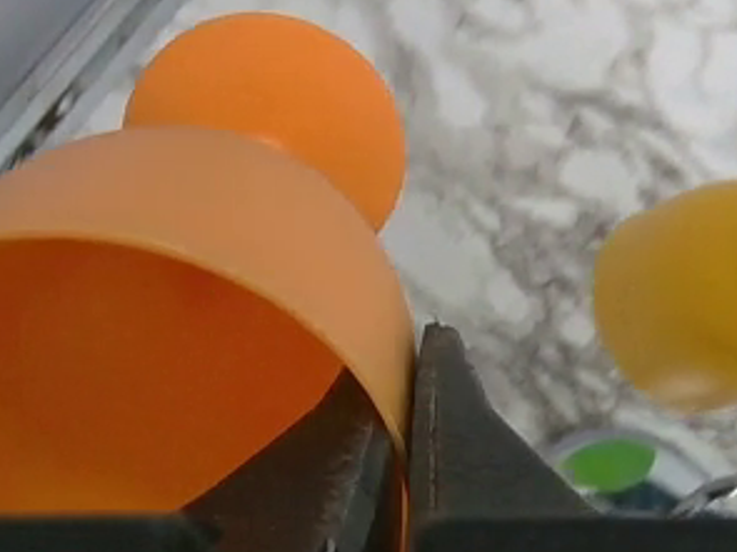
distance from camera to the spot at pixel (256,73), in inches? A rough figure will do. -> 10 in.
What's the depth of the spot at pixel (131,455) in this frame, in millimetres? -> 175 mm.
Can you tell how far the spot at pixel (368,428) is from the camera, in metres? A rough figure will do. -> 0.10 m.
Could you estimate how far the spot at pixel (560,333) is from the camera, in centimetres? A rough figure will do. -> 56 cm.
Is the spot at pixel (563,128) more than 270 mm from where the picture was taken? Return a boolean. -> True
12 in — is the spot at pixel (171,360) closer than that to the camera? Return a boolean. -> True
